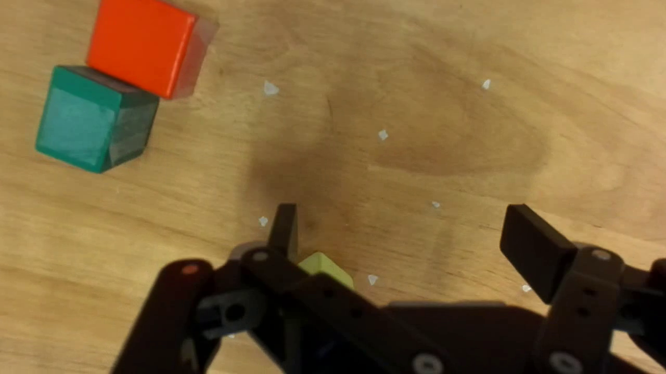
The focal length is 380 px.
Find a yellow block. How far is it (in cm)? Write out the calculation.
Pixel: (318, 264)
Edges: (304, 259), (350, 276)
Size in pixels = √((350 − 304)² + (276 − 259)²) = 49 px
True size ≈ 2.9 cm
Depth = focal length × true size ÷ size in pixels = 380 × 2.9 ÷ 49 = 22.5 cm
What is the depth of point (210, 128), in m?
0.202
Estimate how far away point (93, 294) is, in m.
0.225
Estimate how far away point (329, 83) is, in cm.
19.8
